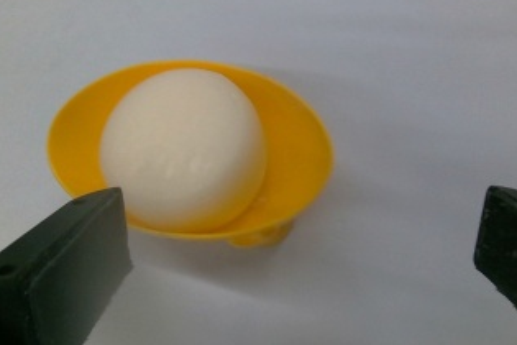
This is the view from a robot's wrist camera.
If you number the objects in this photo along a horizontal line so that the shallow yellow plastic cup gets a smaller number than the white ball, do you start counting from the left or right? -> right
Reading the picture like a line of English text, which of the white ball or the shallow yellow plastic cup would you reach last? -> the shallow yellow plastic cup
